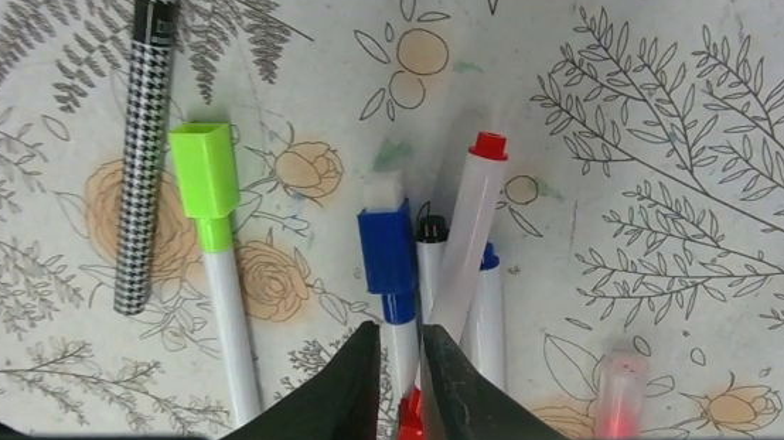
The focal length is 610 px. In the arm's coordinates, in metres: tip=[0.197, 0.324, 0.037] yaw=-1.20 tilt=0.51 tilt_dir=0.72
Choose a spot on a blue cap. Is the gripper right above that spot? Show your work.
Blue cap: pixel (387, 236)
Going straight down, the gripper lands at: (414, 301)
Gap right in the image ≈ -0.007 m
Gap up in the image ≈ 0.019 m
Image right, in the arm's axes = (cos(yaw), sin(yaw)) = (cos(-1.20), sin(-1.20)) = (0.362, -0.932)
Image up, in the arm's axes = (-sin(yaw), cos(yaw)) = (0.932, 0.362)
Move = gap right * image right + gap up * image up = -0.007 * (0.362, -0.932) + 0.019 * (0.932, 0.362) = (0.015, 0.013) m
Goal = tip + move = (0.197, 0.324) + (0.015, 0.013) = (0.212, 0.337) m
Length of the move = sqrt(0.015^2 + 0.013^2) = 0.01985 m
Lined up (within 0.02 m)? 0.01985 < 0.02, so yes
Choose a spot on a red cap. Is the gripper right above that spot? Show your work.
Red cap: pixel (487, 149)
Going straight down, the gripper lands at: (414, 301)
Gap right in the image ≈ 0.018 m
Gap up in the image ≈ 0.043 m
Image right, in the arm's axes = (cos(yaw), sin(yaw)) = (cos(-1.20), sin(-1.20)) = (0.362, -0.932)
Image up, in the arm's axes = (-sin(yaw), cos(yaw)) = (0.932, 0.362)
Move = gap right * image right + gap up * image up = 0.018 * (0.362, -0.932) + 0.043 * (0.932, 0.362) = (0.047, -0.001) m
Goal = tip + move = (0.197, 0.324) + (0.047, -0.001) = (0.244, 0.323) m
Length of the move = sqrt(0.047^2 + (-0.001)^2) = 0.047 m
Lined up (within 0.02 m)? 0.047 >= 0.02, so no
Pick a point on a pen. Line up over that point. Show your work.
Pen: pixel (149, 99)
Going straight down, the gripper lands at: (414, 301)
Gap right in the image ≈ -0.071 m
Gap up in the image ≈ 0.053 m
Image right, in the arm's axes = (cos(yaw), sin(yaw)) = (cos(-1.20), sin(-1.20)) = (0.362, -0.932)
Image up, in the arm's axes = (-sin(yaw), cos(yaw)) = (0.932, 0.362)
Move = gap right * image right + gap up * image up = -0.071 * (0.362, -0.932) + 0.053 * (0.932, 0.362) = (0.024, 0.085) m
Goal = tip + move = (0.197, 0.324) + (0.024, 0.085) = (0.221, 0.409) m
Length of the move = sqrt(0.024^2 + 0.085^2) = 0.088 m
Already lined up (within 0.02 m)? 0.088 >= 0.02, so no
